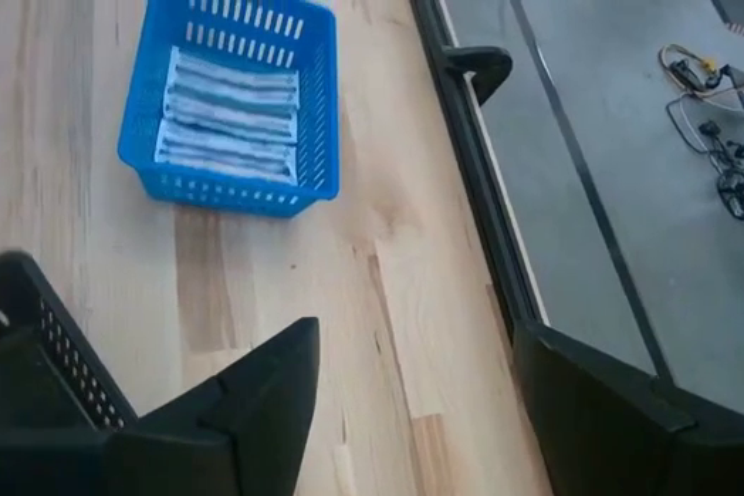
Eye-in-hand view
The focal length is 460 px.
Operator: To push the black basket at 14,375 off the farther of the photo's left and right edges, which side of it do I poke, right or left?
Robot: Left
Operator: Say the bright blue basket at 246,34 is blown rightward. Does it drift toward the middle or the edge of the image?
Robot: The middle
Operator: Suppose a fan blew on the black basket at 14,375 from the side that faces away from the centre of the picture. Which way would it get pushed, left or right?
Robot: Right
